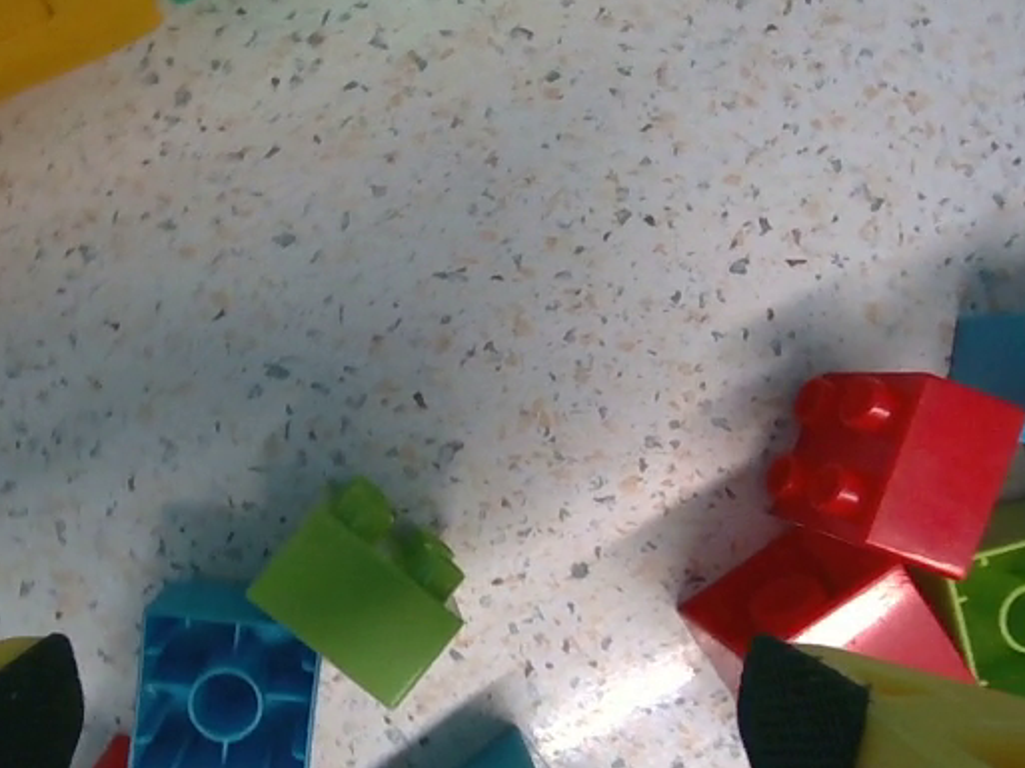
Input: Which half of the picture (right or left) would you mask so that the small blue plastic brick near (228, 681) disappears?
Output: Left
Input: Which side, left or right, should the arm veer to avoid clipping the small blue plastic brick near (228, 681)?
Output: Right
